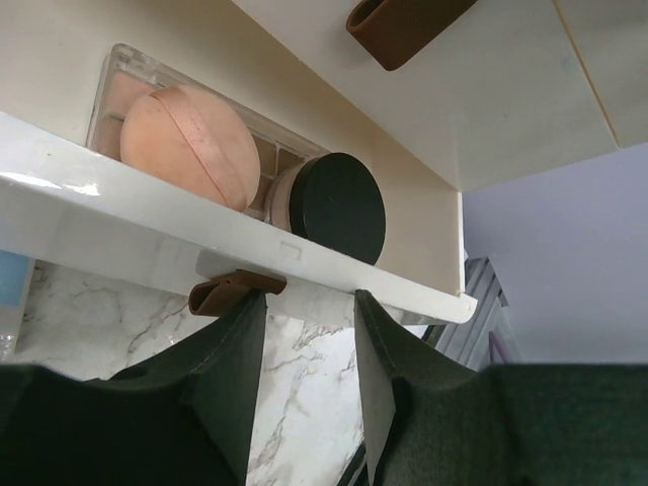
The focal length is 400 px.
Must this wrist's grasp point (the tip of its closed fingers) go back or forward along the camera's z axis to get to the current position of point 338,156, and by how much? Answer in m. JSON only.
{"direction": "forward", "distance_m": 0.043}

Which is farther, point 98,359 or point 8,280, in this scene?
point 98,359

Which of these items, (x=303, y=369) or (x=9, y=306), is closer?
(x=9, y=306)

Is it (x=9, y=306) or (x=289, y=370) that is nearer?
(x=9, y=306)

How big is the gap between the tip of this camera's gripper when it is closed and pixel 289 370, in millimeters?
179

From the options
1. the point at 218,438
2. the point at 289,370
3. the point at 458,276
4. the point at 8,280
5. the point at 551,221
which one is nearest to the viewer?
the point at 218,438

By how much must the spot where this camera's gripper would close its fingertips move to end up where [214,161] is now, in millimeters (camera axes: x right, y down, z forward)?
(-37, -53, 5)

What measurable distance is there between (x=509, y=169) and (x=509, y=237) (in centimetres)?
40.2

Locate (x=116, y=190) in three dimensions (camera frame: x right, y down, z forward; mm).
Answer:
(-50, -14, 94)

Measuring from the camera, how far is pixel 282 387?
0.303 metres

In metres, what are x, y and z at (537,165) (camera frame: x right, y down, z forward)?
(0.102, -0.040, 0.192)

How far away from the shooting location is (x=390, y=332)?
0.329 feet

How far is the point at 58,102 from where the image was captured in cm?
14.3

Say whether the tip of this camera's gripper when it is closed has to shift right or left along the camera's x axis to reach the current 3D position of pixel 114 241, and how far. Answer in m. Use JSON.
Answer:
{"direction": "left", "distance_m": 0.055}

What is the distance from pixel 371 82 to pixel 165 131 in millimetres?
80

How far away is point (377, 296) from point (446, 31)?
0.318 feet

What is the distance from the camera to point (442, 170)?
206 millimetres

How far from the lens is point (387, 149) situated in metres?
0.254

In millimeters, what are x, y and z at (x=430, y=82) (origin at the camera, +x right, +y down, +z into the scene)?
(39, -63, 149)

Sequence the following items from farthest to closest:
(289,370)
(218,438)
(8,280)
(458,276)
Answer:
(289,370), (458,276), (8,280), (218,438)

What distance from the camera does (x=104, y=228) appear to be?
0.103 metres

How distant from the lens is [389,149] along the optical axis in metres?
0.253

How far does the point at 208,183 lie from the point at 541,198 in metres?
0.483

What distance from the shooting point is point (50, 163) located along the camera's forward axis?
0.085m

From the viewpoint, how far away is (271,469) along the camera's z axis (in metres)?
0.283

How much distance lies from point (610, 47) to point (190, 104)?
147 mm

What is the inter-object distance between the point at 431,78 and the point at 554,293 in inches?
20.87
